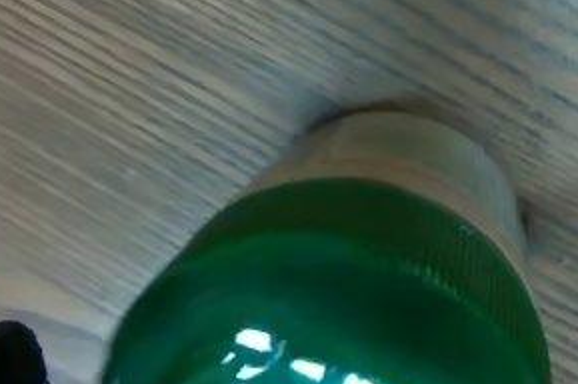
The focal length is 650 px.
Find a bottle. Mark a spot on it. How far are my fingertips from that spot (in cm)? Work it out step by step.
Where the fingertips would meet: at (351, 358), depth ≈ 9.5 cm
Bottle: at (329, 353), depth ≈ 8.0 cm
Ahead = object depth − fingertip depth = 8.0 − 9.5 = -1.5 cm
Right of the fingertips ≈ -0.3 cm
Down from the fingertips ≈ -0.6 cm
Total distance = √(ahead² + right² + down²) = √((-1.5)² + (-0.3)² + (-0.6)²) = 1.6 cm
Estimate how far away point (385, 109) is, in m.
0.16
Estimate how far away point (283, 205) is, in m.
0.09
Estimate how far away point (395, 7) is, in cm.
15.8
